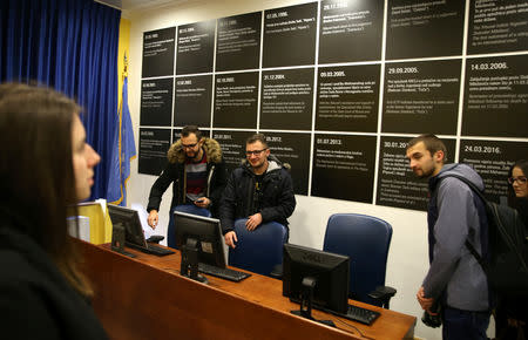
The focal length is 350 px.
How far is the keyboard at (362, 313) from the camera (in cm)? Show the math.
Edges: (347, 308), (378, 317)
Real span ≈ 16.5 cm
Span in the image = √((378 - 347)² + (317 - 308)²) = 32 px
Distance = focal length × real span / span in the image = 350 × 16.5 / 32 = 180.5 cm
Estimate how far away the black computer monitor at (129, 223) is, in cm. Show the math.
Edges: (108, 204), (145, 247)
Real span ≈ 41.8 cm
Span in the image = √((145 - 108)² + (247 - 204)²) = 57 px
Distance = focal length × real span / span in the image = 350 × 41.8 / 57 = 256.7 cm
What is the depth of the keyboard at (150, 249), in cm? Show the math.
Edges: (125, 243), (173, 253)
Real span ≈ 38.9 cm
Span in the image = √((173 - 125)² + (253 - 243)²) = 49 px
Distance = focal length × real span / span in the image = 350 × 38.9 / 49 = 277.9 cm
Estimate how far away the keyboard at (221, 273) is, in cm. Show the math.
Edges: (198, 266), (247, 278)
Real span ≈ 33.4 cm
Span in the image = √((247 - 198)² + (278 - 266)²) = 50 px
Distance = focal length × real span / span in the image = 350 × 33.4 / 50 = 233.8 cm
